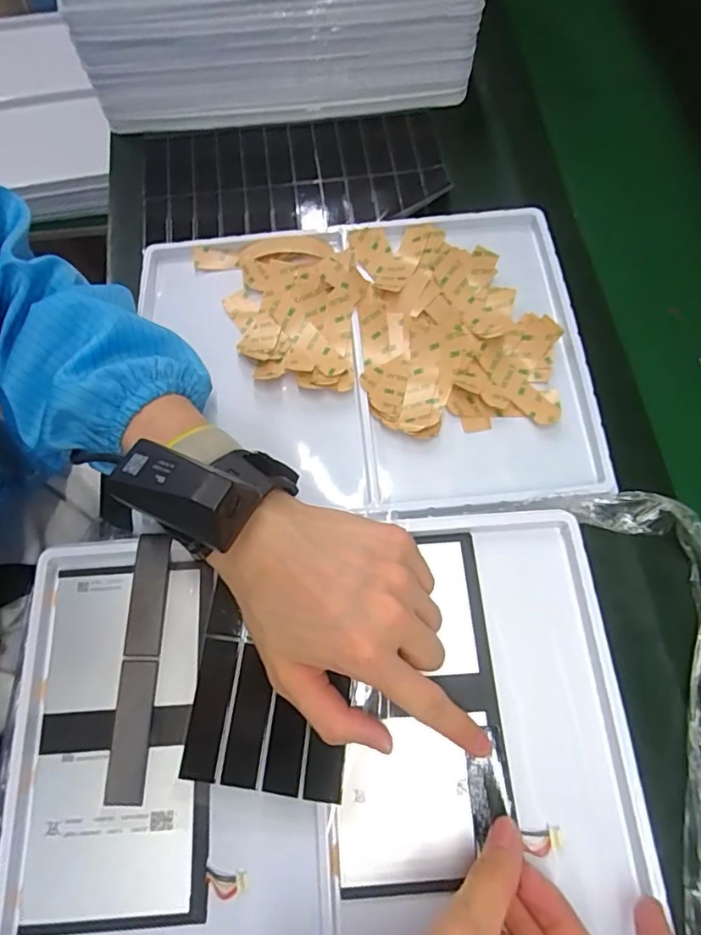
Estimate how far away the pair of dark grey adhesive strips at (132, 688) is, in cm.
30.0
